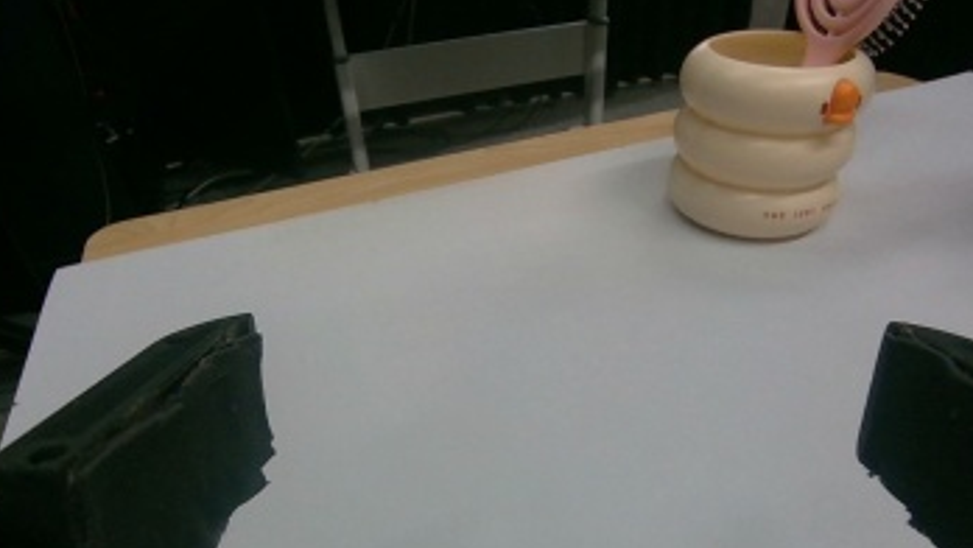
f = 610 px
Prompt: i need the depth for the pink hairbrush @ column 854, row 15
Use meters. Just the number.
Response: 0.310

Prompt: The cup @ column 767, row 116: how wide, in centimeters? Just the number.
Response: 9.2

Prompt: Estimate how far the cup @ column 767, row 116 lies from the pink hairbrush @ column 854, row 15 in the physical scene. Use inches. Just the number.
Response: 2.7

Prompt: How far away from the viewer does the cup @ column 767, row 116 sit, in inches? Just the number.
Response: 12.2

